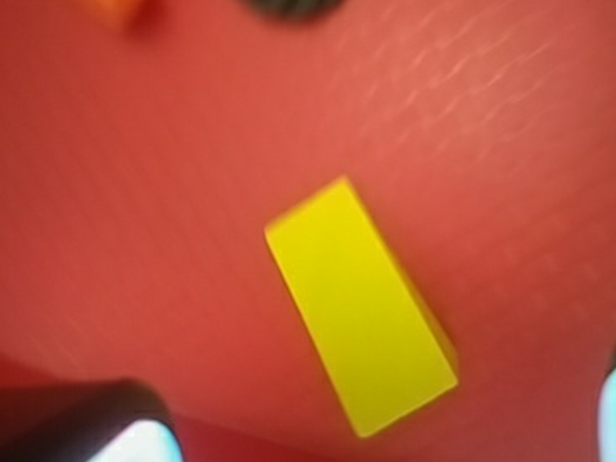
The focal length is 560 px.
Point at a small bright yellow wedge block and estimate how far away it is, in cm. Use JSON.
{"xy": [388, 358], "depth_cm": 14.5}
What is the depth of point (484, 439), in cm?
16.3
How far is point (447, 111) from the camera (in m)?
0.162
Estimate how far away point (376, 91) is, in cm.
16.3
